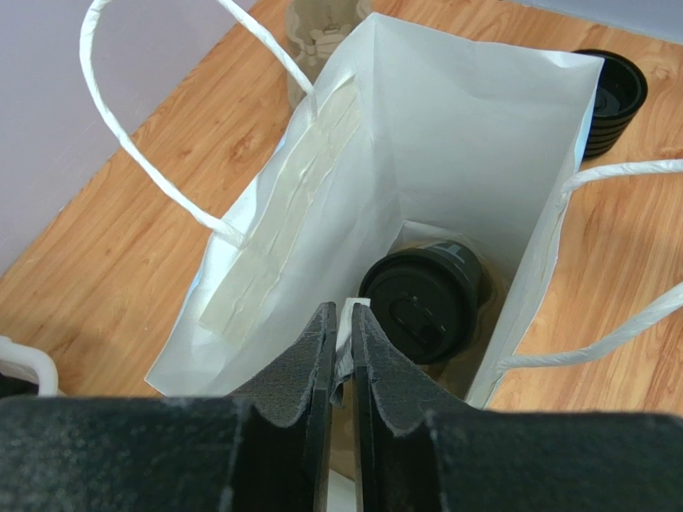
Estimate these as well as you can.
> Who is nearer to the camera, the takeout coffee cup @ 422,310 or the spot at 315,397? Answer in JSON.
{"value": "spot at 315,397"}
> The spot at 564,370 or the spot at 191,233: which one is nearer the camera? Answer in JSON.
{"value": "spot at 564,370"}
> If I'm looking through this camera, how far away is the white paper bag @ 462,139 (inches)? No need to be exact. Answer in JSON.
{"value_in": 11}
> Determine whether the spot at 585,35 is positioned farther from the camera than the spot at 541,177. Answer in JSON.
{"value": true}
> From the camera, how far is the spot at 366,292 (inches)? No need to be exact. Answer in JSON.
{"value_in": 13}
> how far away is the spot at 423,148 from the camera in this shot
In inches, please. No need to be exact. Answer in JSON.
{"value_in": 12}
